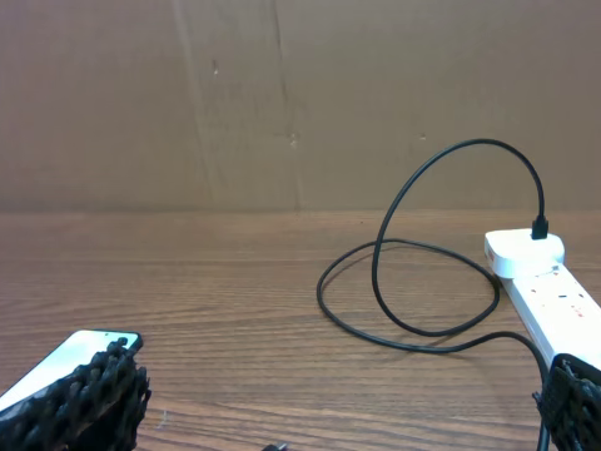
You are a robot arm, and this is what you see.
- After rotating the photo 90 degrees clockwise, is the phone higher or lower than the white plug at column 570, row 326?
A: lower
B: higher
- B
- To stack the phone on top of the white plug, which way across the picture must the phone be moved, right or left?
A: right
B: left
- A
